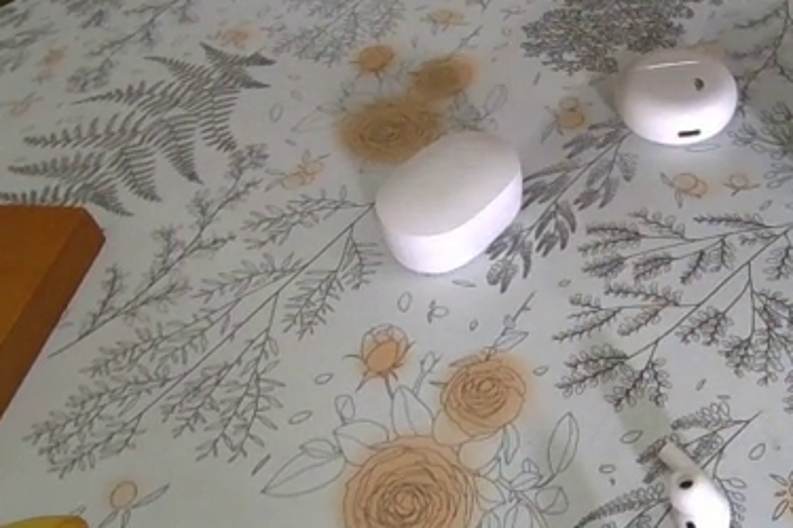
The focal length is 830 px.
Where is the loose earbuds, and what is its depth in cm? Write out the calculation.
Location: (701, 507)
Opposite edges: (671, 504), (716, 482)
Apparent size = sqrt((716 - 671)^2 + (504 - 482)^2) = 50 px
Real size: about 1.4 cm
Distance from the camera = focal length * real size / apparent size = 830 * 1.4 / 50 = 23.2 cm
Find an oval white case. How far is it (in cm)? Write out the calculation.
Location: (445, 201)
Opposite edges: (388, 246), (518, 154)
Apparent size = sqrt((518 - 388)^2 + (246 - 154)^2) = 159 px
Real size: about 5.9 cm
Distance from the camera = focal length * real size / apparent size = 830 * 5.9 / 159 = 30.8 cm
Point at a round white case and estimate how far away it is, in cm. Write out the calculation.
Location: (679, 96)
Opposite edges: (614, 107), (736, 89)
Apparent size = sqrt((736 - 614)^2 + (107 - 89)^2) = 123 px
Real size: about 4.9 cm
Distance from the camera = focal length * real size / apparent size = 830 * 4.9 / 123 = 33.1 cm
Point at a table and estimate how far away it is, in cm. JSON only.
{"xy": [233, 121], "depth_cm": 37.4}
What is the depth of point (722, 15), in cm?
39.7
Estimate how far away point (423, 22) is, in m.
0.416
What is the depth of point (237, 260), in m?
0.314
